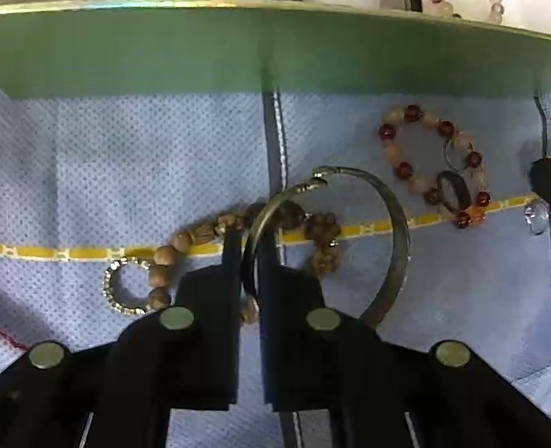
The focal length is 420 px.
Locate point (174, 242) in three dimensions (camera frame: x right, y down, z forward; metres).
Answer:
(-0.037, 0.008, 0.151)

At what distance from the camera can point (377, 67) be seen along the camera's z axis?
0.139 meters

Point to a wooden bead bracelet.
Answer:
(177, 239)

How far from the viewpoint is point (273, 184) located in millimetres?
162

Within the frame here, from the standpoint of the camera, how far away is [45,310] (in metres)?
0.136

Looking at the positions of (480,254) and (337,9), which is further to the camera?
(480,254)

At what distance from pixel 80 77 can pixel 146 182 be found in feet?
0.151

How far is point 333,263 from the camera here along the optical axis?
0.551 ft

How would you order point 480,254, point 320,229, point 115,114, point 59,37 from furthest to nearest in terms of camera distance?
point 480,254 > point 320,229 > point 115,114 > point 59,37

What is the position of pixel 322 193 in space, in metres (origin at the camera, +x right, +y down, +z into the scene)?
(0.019, -0.012, 0.168)

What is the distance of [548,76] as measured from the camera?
0.162 meters

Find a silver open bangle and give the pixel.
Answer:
[400, 236]

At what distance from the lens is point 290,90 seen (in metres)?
0.160

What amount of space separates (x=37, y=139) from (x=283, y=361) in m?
0.122

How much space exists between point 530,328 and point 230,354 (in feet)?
0.624

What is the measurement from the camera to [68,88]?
5.14 inches

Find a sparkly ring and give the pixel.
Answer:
(123, 286)

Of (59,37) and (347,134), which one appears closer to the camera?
(59,37)

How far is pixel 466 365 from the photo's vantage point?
7.2cm

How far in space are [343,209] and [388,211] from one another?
21mm
